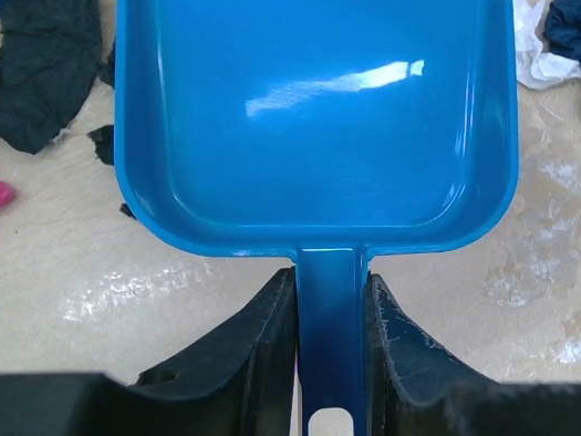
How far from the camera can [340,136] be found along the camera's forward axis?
6.06 inches

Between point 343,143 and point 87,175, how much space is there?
0.17 metres

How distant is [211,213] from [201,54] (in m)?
0.05

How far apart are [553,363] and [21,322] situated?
0.928ft

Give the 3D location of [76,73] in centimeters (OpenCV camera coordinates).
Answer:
(-11.4, -7.8, 27.0)

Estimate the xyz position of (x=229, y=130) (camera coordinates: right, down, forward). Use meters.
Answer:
(-0.019, -0.028, 0.152)

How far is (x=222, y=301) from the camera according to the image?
0.849ft

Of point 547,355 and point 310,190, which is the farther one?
point 547,355

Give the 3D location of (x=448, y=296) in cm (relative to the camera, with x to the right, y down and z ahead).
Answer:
(8.8, 4.3, 25.6)

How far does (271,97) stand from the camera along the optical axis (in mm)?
153

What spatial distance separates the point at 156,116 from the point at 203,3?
0.04 m

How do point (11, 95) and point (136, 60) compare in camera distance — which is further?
point (11, 95)

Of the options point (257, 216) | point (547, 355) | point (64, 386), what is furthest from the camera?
point (547, 355)

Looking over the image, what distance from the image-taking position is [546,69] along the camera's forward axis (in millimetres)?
259

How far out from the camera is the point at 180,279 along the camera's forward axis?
0.856ft

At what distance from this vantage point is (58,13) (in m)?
0.25

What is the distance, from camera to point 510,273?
0.26 m

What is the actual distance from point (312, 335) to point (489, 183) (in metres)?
0.07

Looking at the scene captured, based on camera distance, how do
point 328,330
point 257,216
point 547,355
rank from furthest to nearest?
point 547,355, point 257,216, point 328,330

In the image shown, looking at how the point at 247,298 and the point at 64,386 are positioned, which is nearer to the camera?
the point at 64,386

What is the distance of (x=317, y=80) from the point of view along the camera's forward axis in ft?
0.51

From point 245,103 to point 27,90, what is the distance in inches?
6.93

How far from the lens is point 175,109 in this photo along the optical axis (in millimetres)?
151
